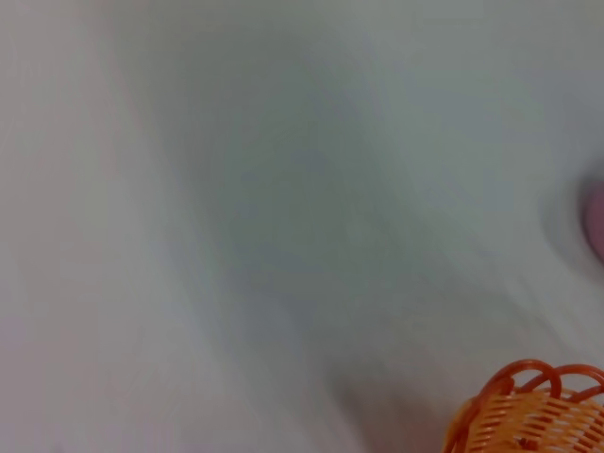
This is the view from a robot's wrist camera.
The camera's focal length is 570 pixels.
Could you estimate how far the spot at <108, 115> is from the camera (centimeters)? 23.0 cm
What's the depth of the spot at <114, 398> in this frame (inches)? 7.9 in
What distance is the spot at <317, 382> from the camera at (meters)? 0.229 m
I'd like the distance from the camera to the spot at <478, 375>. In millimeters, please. 258 mm
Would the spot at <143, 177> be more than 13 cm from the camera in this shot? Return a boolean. true
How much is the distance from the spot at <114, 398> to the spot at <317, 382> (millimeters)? 77 mm
